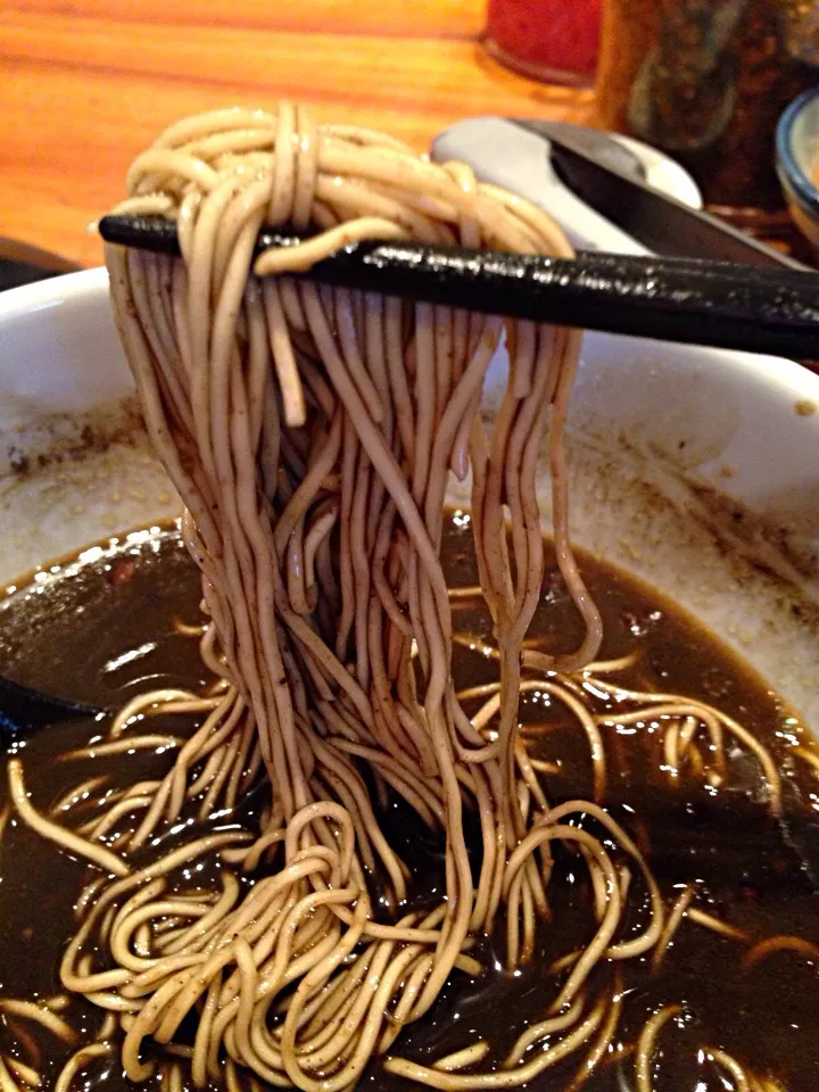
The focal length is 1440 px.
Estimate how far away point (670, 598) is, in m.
0.568
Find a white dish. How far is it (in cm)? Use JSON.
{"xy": [545, 185], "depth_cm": 58.9}
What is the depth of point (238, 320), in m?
0.394
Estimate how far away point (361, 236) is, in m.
0.382
